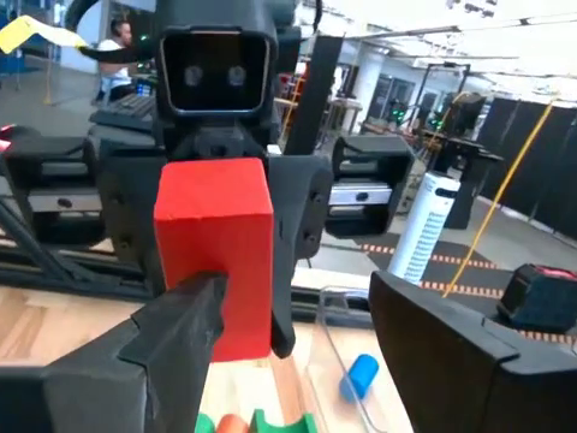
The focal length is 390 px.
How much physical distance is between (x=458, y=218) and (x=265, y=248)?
184.58 inches

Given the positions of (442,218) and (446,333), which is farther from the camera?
(442,218)

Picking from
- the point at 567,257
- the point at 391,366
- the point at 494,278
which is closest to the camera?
the point at 391,366

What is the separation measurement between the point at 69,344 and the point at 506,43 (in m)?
5.687

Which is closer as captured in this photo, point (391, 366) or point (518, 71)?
point (391, 366)

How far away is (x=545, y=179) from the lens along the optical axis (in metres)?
5.226

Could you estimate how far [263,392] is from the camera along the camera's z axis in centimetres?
44.4

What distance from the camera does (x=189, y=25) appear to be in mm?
147

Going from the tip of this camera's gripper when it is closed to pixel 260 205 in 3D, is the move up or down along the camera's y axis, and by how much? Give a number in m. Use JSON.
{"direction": "up", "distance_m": 0.022}

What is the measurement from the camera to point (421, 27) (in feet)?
15.800

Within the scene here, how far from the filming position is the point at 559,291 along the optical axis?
8.701 feet

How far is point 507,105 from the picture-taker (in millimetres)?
5176

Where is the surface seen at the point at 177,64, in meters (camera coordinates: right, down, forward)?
(-0.046, -0.063, 0.158)

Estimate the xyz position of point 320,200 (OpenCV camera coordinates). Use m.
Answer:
(0.014, -0.007, 0.178)

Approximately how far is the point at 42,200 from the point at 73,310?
37.3 cm

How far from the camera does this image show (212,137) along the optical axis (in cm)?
17.3

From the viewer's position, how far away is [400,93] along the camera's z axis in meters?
5.098

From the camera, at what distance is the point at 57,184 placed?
6.75 inches

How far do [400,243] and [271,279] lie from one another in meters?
2.080

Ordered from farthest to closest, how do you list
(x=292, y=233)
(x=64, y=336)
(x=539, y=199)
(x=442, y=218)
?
(x=539, y=199), (x=442, y=218), (x=64, y=336), (x=292, y=233)

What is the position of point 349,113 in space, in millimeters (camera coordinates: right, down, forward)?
(760, -1307, 5009)

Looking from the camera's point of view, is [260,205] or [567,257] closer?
[260,205]

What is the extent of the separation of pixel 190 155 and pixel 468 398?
0.486 feet

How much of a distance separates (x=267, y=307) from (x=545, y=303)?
3.118 metres

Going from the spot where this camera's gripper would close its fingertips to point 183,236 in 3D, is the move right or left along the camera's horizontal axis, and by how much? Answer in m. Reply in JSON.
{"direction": "left", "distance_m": 0.029}

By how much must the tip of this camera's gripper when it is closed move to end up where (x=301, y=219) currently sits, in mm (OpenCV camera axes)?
(2, -17, 56)

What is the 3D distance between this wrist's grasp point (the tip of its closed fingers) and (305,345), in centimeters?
46.7
